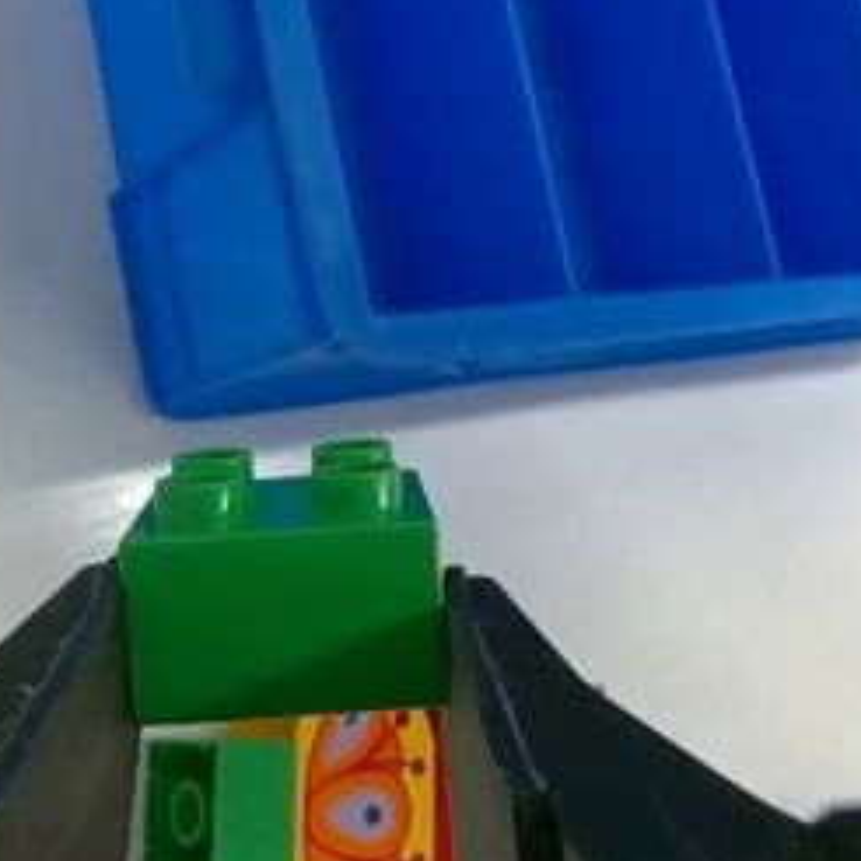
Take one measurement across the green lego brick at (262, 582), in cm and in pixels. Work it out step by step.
Real span ~ 3.2 cm
Edge pixels: (125, 593), (439, 569)
Apparent span = sqrt((439 - 125)**2 + (593 - 569)**2) = 315 px
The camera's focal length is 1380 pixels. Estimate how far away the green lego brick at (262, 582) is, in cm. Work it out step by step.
Depth = focal length * real span / apparent span = 1380 * 3.2 / 315 = 14.0 cm
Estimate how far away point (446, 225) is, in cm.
35.4
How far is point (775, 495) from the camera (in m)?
0.456
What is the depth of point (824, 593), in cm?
46.2
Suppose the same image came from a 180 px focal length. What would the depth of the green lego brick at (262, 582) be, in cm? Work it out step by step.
Depth = focal length * real span / apparent span = 180 * 3.2 / 315 = 1.8 cm
